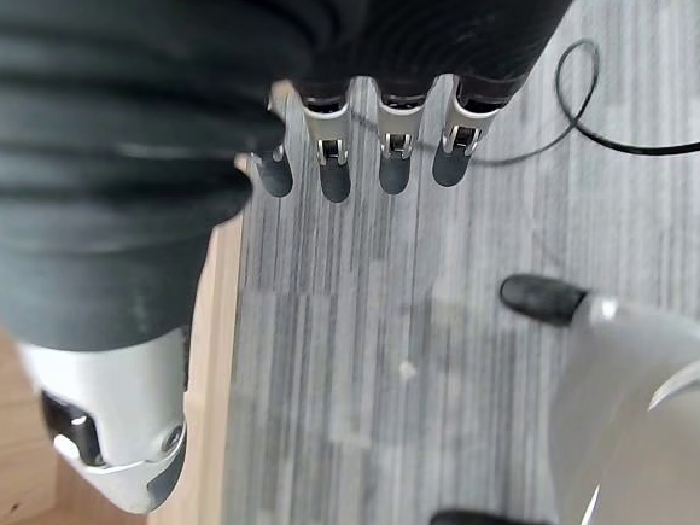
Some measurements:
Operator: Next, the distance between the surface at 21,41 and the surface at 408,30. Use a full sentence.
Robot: The 3D distance between the surface at 21,41 and the surface at 408,30 comes to 5.4 cm.
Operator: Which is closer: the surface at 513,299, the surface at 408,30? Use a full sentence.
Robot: Of the surface at 513,299 and the surface at 408,30, nearest the camera position is the surface at 408,30.
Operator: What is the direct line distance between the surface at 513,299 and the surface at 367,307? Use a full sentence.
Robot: In the real scene, the surface at 513,299 and the surface at 367,307 are separated by 22.8 cm, point to point.
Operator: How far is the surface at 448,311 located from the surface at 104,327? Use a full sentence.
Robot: The segment joining the surface at 448,311 and the surface at 104,327 has a length of 61.5 cm.
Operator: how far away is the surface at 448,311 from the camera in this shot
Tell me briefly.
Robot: The depth of the surface at 448,311 is 63.1 cm.
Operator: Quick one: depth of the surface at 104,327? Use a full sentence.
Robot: The range from the camera to the surface at 104,327 is 5.2 cm.
